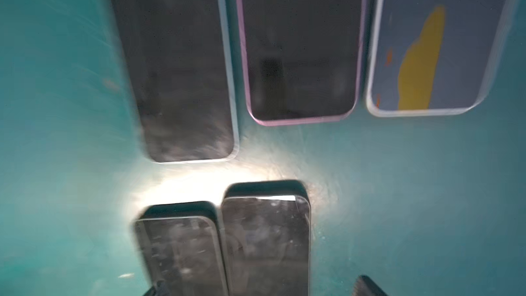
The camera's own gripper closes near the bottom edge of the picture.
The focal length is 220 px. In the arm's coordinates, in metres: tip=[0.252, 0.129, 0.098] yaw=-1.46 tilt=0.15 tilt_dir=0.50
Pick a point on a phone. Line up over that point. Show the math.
Phone: at (300, 22)
Where the gripper would land: (261, 194)
Error right in the image ≈ 0.022 m
Error up in the image ≈ 0.111 m
Image right, in the arm's axes = (cos(yaw), sin(yaw)) = (cos(-1.46), sin(-1.46)) = (0.111, -0.994)
Image up, in the arm's axes = (-sin(yaw), cos(yaw)) = (0.994, 0.111)
Move = error right × image right + error up × image up = 0.022 × (0.111, -0.994) + 0.111 × (0.994, 0.111) = (0.113, -0.010) m
New position = tip + move = (0.252, 0.129) + (0.113, -0.010) = (0.365, 0.119) m
Length of the move = √(0.113² + (-0.010)²) = 0.113 m
Lined up to begin with (within 0.02 m)? 0.113 ≥ 0.02, so no
